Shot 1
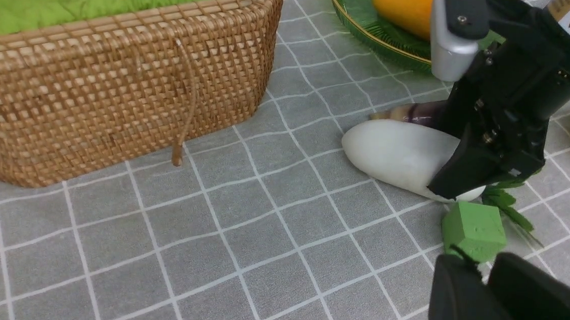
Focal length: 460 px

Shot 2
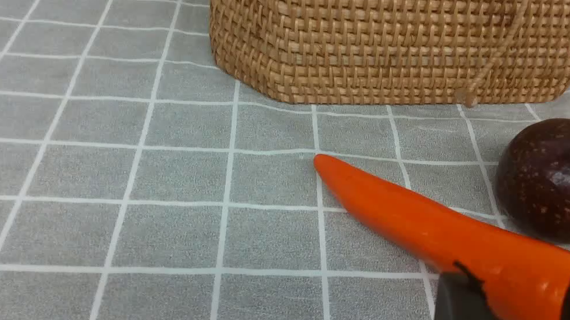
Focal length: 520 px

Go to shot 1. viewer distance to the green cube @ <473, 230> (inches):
13.4
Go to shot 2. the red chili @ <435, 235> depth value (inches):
9.0
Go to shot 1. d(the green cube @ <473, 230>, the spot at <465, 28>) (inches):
6.0
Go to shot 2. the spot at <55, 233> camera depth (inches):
9.5
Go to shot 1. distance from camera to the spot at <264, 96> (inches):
18.2
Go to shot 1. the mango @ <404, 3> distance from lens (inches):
19.4
